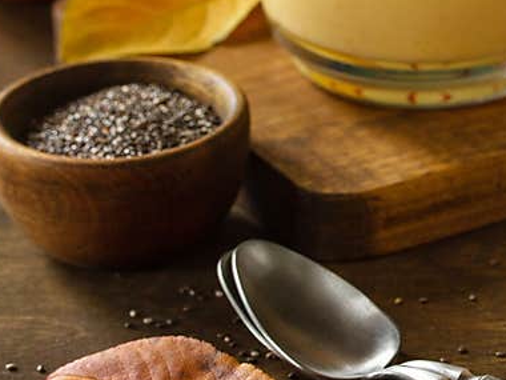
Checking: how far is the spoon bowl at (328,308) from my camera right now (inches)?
22.6 in

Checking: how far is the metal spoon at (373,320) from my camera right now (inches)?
22.4 in

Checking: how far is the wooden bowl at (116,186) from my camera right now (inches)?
22.9 in

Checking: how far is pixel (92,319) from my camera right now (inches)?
22.9 in

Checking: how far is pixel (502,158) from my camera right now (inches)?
24.6 in

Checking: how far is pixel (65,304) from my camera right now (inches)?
23.2 in

